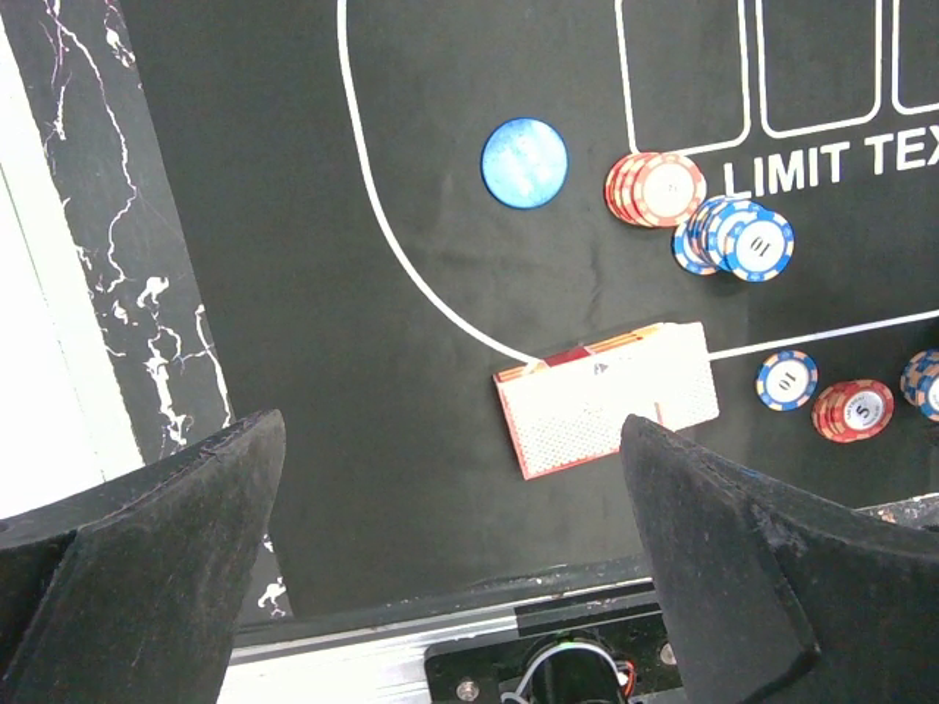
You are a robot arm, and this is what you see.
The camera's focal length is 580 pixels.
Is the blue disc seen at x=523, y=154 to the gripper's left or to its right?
For the blue disc seen at x=523, y=154, it's right.
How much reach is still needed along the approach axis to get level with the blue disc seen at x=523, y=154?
21.2 cm forward.
